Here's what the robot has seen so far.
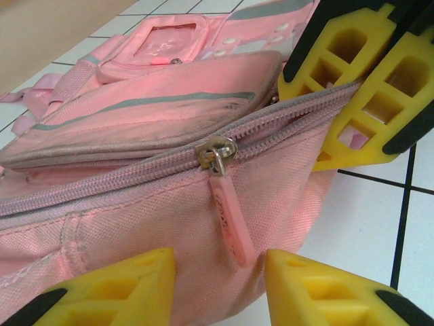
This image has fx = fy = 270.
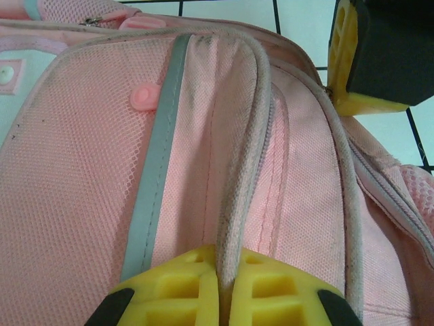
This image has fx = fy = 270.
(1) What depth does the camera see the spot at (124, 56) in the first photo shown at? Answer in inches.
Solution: 13.7
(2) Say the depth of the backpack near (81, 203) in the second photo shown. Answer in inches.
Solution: 4.4
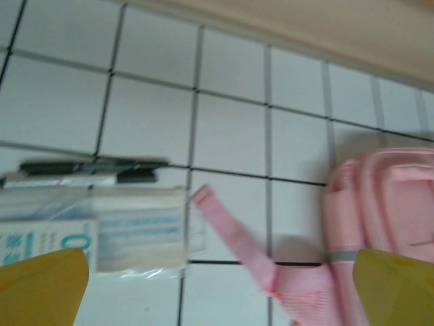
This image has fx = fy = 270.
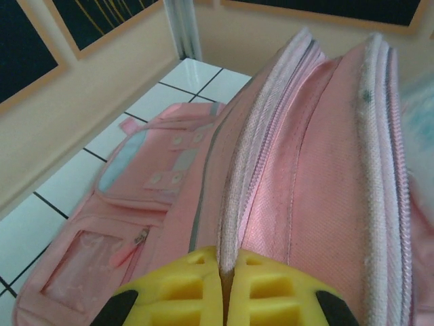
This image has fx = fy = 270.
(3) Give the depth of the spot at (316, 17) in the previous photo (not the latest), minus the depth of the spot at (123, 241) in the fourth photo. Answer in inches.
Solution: 2.5
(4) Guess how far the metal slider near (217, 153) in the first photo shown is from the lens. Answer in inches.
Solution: 3.3
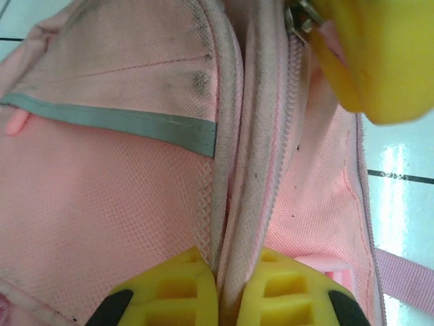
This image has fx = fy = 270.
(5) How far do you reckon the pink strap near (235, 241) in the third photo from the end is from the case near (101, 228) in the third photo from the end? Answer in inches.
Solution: 5.5
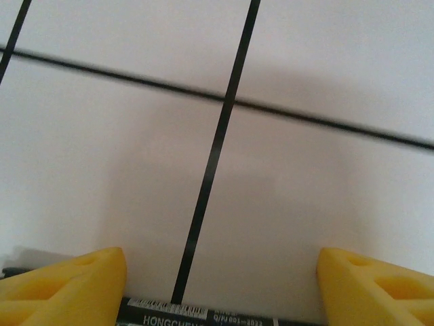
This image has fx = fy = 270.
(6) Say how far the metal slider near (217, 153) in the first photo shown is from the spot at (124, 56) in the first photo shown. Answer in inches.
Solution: 12.7
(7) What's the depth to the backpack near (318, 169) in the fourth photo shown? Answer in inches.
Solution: 3.9
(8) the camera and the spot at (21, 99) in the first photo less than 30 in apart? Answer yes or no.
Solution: yes
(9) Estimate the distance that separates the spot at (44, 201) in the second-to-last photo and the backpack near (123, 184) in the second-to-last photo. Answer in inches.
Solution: 2.3
